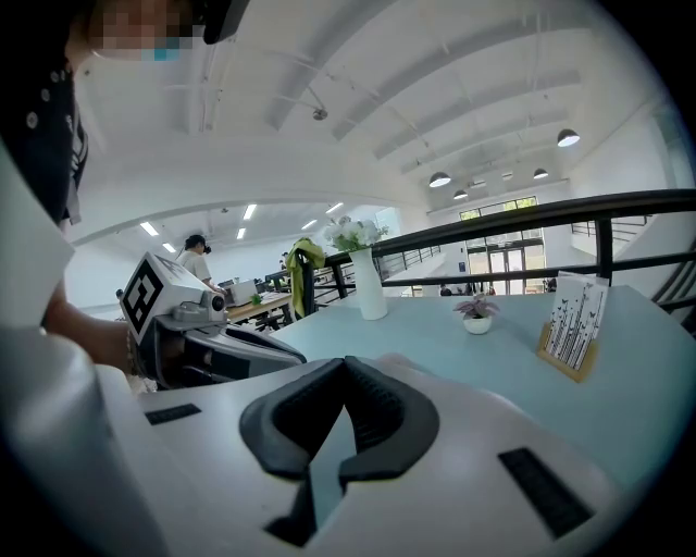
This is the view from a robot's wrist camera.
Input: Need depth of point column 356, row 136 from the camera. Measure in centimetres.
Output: ~312.9cm.
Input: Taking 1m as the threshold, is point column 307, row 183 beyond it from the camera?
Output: Yes.
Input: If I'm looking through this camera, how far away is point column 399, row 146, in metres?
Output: ~3.512m.
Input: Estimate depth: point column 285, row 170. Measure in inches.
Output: ~99.0in.
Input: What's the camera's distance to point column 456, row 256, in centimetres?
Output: ~576.0cm.
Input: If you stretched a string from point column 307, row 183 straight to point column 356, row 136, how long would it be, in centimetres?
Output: ~179.7cm.
